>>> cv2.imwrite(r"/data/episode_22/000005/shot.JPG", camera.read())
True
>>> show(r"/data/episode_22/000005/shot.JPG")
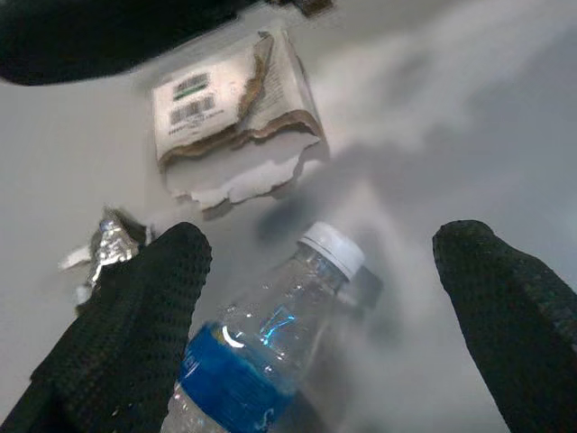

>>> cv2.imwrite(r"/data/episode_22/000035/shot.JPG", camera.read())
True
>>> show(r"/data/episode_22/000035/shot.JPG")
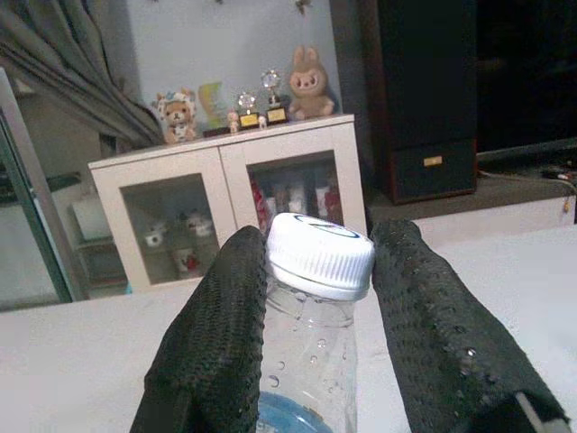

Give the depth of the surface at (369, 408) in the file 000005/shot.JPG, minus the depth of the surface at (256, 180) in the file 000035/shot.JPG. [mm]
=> -844 millimeters.
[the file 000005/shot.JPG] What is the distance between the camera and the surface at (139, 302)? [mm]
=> 65 millimeters.
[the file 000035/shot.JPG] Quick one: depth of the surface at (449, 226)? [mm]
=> 992 millimeters.
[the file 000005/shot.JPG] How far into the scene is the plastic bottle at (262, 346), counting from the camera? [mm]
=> 146 millimeters.
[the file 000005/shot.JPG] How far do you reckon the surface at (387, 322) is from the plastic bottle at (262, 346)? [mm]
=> 61 millimeters.
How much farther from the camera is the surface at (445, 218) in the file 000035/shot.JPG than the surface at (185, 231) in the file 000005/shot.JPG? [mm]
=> 891 millimeters.
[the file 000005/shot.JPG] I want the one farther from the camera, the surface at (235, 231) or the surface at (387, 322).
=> The surface at (235, 231).
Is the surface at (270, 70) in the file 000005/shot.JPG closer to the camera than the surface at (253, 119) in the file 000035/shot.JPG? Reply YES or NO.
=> YES.
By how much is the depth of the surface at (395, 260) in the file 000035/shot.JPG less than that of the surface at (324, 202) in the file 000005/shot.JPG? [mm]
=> 113 millimeters.
